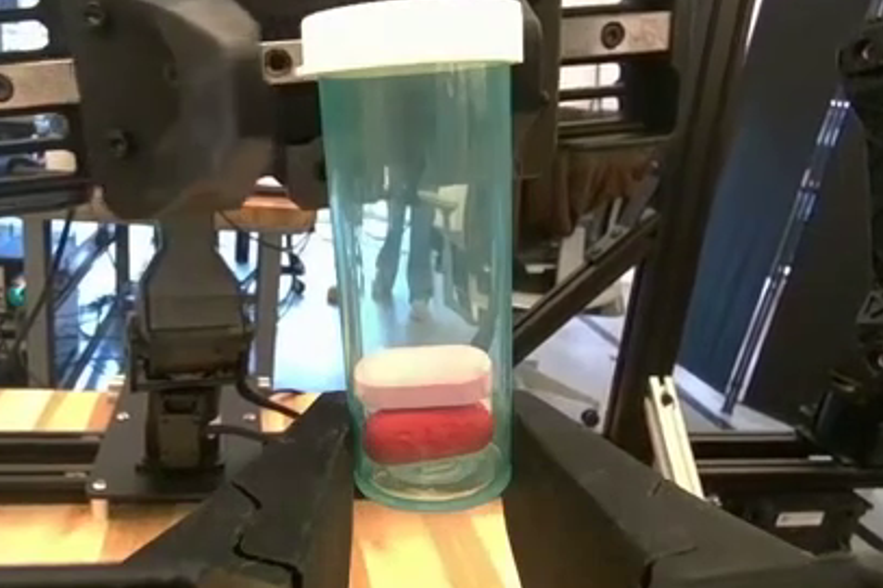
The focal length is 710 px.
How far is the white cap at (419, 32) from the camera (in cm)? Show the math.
True size ~ 2.6 cm
Endpoints: (302, 40), (521, 26)
Size in the image = sqrt((521 - 302)**2 + (40 - 26)**2) = 219 px
Distance from the camera = focal length * true size / size in the image = 710 * 2.6 / 219 = 8.4 cm
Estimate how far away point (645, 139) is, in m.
0.181
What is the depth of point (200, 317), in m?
0.481
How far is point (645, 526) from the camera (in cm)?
6.4
